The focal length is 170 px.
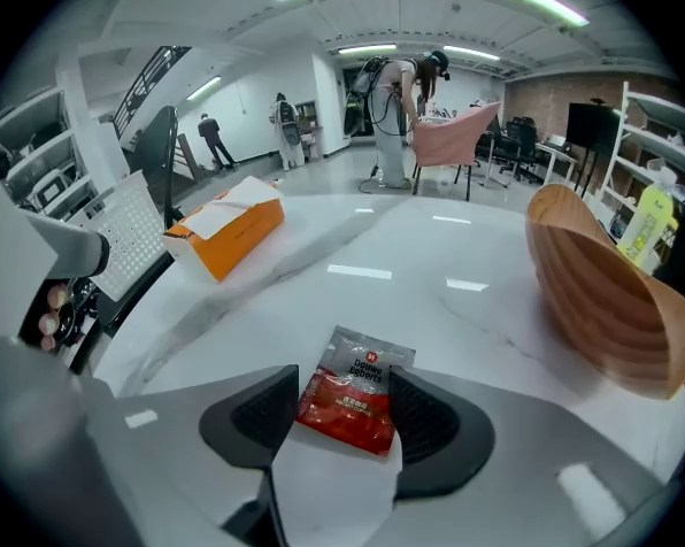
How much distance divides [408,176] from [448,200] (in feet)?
6.459

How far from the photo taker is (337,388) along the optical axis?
89mm

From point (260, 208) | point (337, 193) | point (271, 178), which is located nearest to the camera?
point (260, 208)

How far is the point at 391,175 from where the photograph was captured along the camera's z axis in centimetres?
152.1

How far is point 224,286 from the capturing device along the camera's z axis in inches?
7.13

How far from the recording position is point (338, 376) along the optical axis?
9.5cm

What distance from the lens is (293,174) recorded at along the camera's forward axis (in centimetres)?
262.0

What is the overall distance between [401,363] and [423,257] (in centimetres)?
12.0

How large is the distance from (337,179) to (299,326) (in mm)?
2209

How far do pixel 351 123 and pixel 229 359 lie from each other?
6.282 ft

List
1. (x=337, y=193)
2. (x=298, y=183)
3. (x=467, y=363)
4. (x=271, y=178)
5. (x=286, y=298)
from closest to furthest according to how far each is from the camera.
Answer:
(x=467, y=363), (x=286, y=298), (x=337, y=193), (x=298, y=183), (x=271, y=178)

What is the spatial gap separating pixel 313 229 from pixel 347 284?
12.1 centimetres

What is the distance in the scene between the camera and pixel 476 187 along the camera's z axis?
1556mm

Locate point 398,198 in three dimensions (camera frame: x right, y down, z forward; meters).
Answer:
(0.102, -0.139, 0.299)

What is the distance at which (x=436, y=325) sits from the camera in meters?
0.123

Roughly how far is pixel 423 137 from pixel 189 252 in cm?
163.1

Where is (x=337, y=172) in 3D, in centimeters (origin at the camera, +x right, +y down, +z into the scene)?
(-7.2, -141.3, 226.1)

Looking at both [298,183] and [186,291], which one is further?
[298,183]

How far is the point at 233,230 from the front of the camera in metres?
0.187

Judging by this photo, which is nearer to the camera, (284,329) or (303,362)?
(303,362)

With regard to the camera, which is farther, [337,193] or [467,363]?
[337,193]

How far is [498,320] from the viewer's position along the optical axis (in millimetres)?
115

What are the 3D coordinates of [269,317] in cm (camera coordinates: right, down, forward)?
(-6.5, 3.9, 14.6)
